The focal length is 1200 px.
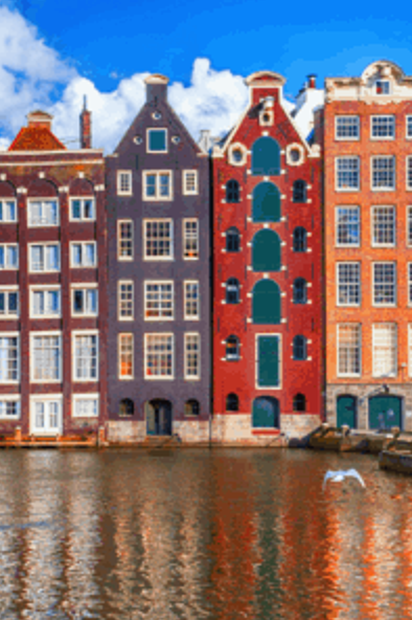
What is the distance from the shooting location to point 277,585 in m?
27.1

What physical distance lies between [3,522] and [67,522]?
2.09 m

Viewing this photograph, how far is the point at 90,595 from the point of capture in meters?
25.4

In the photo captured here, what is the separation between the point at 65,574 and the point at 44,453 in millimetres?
49431

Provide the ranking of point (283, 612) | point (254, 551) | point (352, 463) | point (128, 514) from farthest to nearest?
1. point (352, 463)
2. point (128, 514)
3. point (254, 551)
4. point (283, 612)

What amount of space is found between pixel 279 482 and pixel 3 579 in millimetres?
27864

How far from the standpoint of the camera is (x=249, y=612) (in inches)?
943

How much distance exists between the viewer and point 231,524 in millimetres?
38375

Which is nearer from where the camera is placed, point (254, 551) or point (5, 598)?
point (5, 598)

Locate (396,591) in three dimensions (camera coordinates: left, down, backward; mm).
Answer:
(-4152, 6160, -26458)

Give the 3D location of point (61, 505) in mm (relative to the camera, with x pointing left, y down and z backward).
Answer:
(5286, 7177, -43729)

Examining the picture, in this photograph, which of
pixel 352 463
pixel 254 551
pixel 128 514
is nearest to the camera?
pixel 254 551

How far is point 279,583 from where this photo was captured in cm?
2740

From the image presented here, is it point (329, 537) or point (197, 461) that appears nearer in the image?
point (329, 537)

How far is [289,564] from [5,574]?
23.4ft

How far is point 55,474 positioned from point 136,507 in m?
16.6

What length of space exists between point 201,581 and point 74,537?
8167mm

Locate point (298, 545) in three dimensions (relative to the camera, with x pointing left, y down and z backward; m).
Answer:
(-2.56, 6.58, -33.63)

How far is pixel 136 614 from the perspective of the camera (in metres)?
23.5

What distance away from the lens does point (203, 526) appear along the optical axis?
1491 inches

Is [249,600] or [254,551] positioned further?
[254,551]

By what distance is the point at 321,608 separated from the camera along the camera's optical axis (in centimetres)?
2441

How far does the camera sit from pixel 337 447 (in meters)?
76.8
